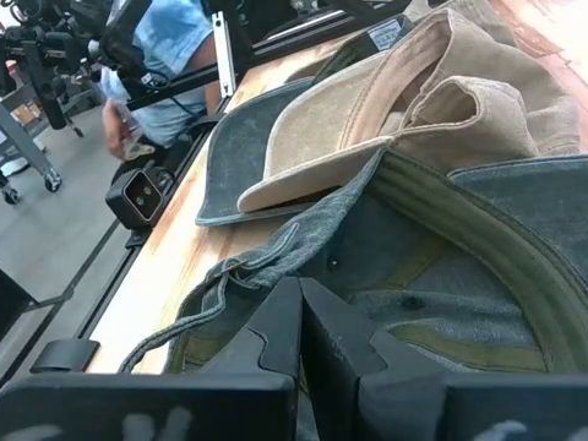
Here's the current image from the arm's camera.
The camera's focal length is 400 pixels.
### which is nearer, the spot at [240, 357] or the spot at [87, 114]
The spot at [240, 357].

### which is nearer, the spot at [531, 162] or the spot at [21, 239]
The spot at [531, 162].

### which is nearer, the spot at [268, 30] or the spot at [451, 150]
The spot at [451, 150].

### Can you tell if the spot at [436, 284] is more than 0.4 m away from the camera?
No.

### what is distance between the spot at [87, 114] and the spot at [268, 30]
4.699 m.

